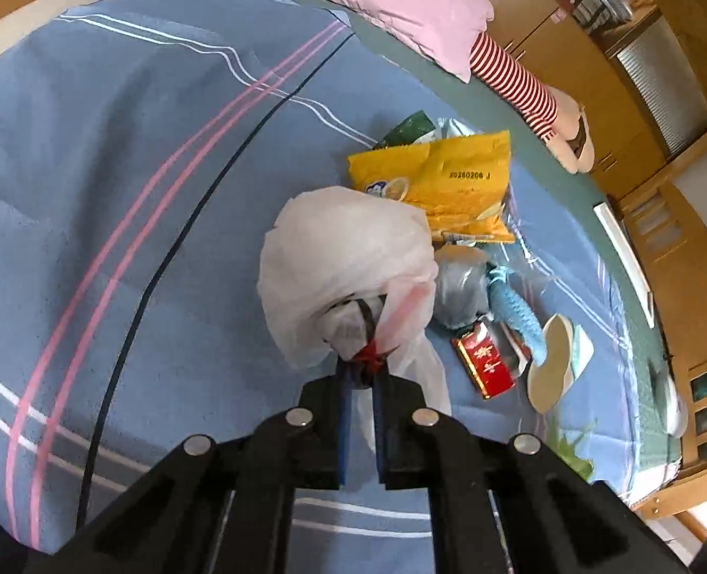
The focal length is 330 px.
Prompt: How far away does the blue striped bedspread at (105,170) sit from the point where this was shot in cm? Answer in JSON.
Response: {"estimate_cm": 14.5}

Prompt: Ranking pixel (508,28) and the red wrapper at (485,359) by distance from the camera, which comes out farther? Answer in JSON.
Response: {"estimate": "pixel (508,28)"}

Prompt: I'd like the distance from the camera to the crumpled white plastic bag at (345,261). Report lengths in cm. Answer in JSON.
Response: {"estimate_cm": 9.9}

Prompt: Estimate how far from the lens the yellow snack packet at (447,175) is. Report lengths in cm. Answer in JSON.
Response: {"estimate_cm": 16.6}

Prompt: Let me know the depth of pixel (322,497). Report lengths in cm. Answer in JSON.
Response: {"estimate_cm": 14.1}

